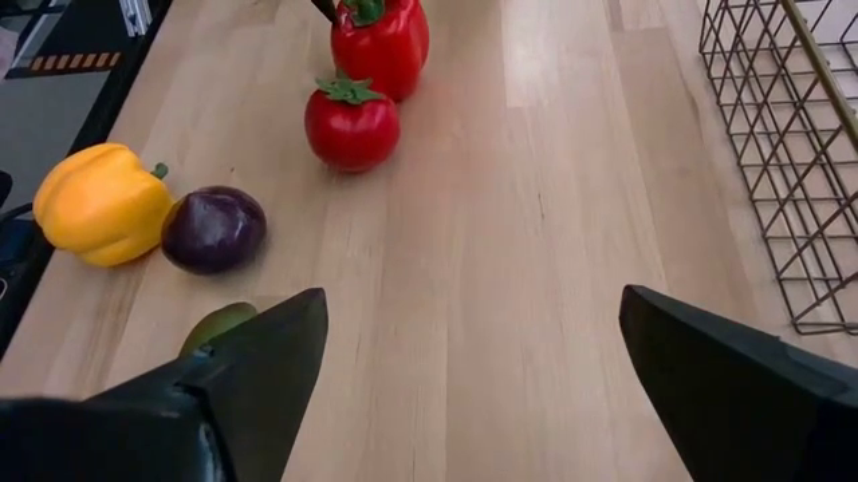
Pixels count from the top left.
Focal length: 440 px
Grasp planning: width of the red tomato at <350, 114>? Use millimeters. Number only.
68

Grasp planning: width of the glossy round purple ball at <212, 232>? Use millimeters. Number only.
62

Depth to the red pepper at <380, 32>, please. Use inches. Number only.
12.7

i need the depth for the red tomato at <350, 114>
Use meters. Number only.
0.305

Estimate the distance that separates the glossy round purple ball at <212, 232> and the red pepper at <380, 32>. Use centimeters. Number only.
18.7

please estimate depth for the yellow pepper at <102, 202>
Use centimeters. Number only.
29.3

